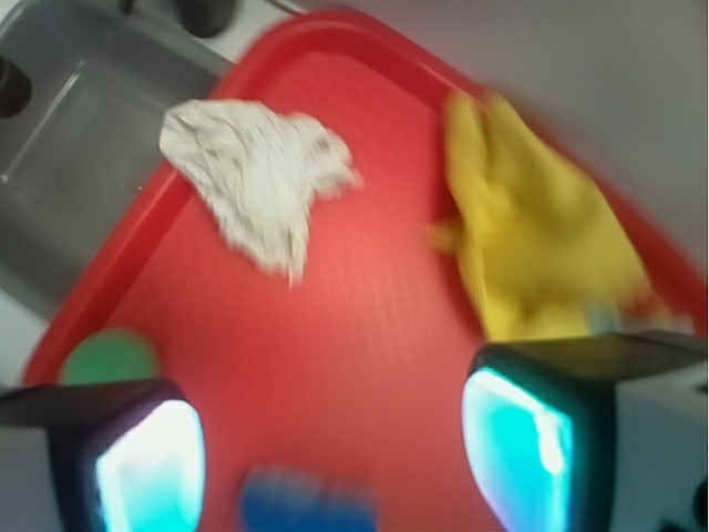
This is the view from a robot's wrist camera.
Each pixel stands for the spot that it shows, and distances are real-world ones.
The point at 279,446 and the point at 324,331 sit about 7.6 cm from each other.
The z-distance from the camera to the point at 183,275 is 23.0 cm.
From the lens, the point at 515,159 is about 23.2 cm away.
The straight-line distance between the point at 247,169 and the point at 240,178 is 0.8 cm.
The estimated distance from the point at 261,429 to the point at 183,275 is 10.9 cm.
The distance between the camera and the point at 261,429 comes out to 22.5 cm.
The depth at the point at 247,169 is 22.7 cm.
